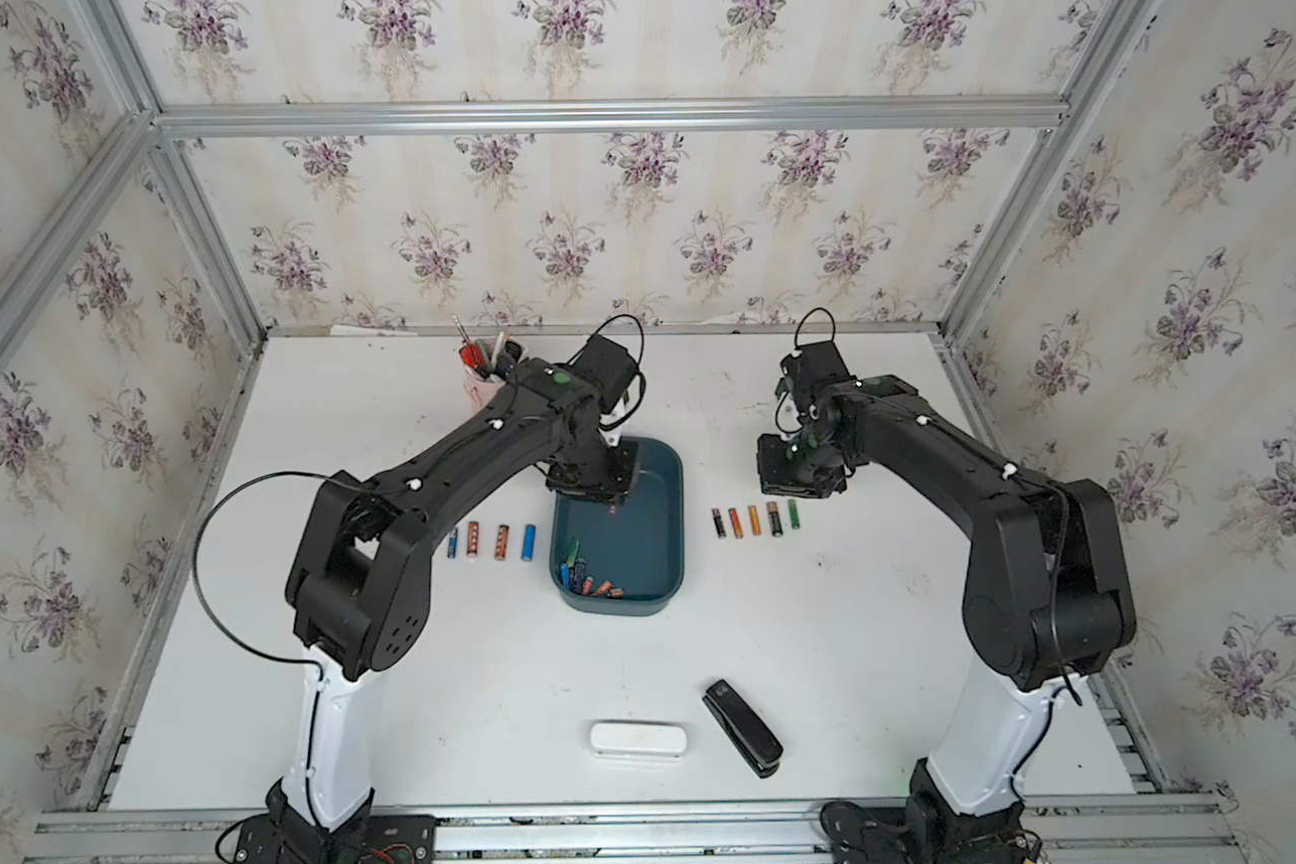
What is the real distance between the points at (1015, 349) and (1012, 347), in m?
0.006
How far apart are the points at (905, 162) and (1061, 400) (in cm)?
40.3
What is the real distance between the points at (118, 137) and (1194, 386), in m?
1.30
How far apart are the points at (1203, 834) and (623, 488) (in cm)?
70.8
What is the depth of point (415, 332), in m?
1.24
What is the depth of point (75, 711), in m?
0.83
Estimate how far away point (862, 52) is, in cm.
93.7
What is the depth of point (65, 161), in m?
0.83
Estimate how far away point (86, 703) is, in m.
0.85
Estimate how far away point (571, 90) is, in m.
0.97
